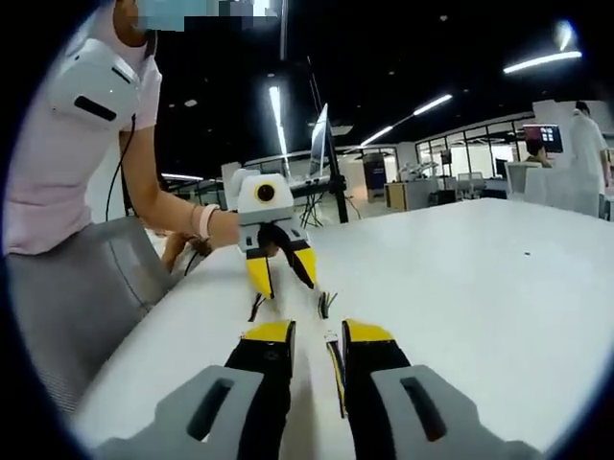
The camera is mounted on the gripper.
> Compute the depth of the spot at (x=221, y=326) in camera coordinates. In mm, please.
195
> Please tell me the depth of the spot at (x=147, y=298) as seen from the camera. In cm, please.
24.3
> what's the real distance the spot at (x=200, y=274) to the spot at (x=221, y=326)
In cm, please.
22.5
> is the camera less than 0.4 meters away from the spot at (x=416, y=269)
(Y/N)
Y
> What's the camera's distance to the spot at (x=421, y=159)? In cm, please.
518.7
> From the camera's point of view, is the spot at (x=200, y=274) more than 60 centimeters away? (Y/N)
N
